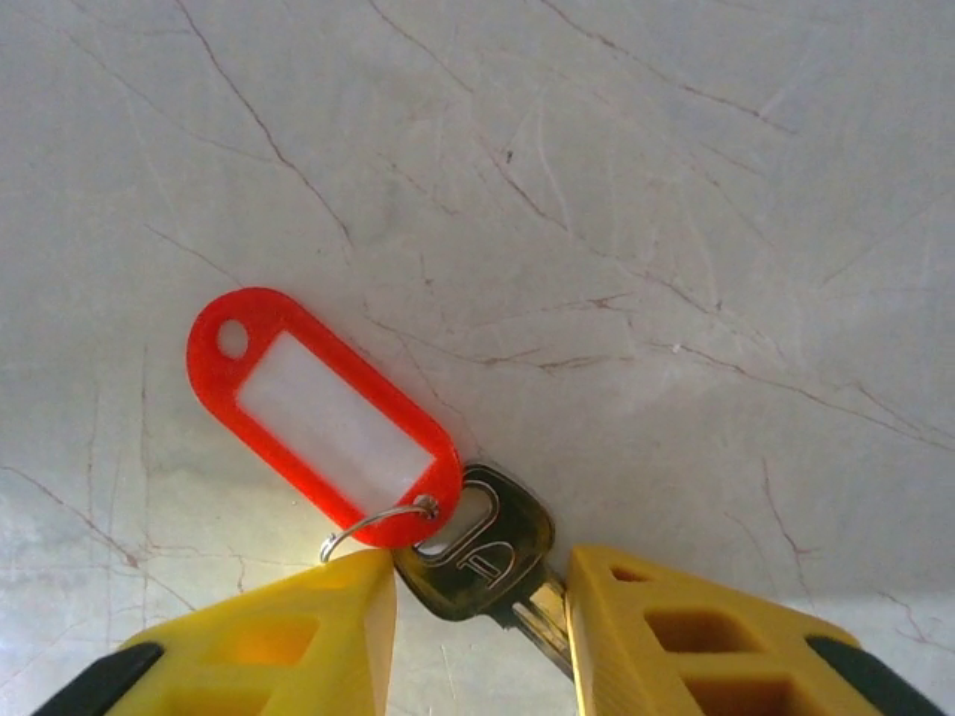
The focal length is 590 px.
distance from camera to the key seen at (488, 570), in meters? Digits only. 0.093
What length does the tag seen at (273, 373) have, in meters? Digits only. 0.050
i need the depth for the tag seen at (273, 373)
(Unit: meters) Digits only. 0.091
